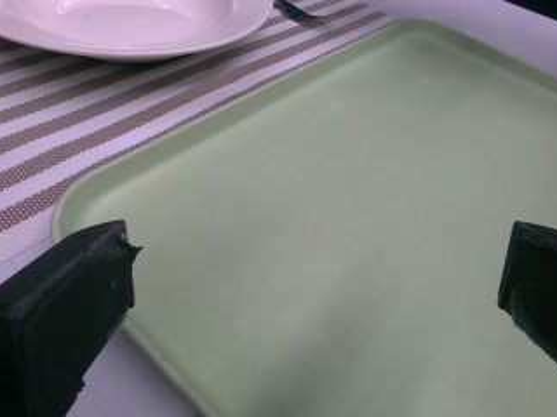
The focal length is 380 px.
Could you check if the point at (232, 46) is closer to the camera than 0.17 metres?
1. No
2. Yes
1
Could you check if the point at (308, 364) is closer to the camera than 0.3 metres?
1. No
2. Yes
2
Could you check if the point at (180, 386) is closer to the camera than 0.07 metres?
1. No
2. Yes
1
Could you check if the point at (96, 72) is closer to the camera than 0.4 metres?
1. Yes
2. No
1
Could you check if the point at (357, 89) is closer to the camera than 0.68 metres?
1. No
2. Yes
2
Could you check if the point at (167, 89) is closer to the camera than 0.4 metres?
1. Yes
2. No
1
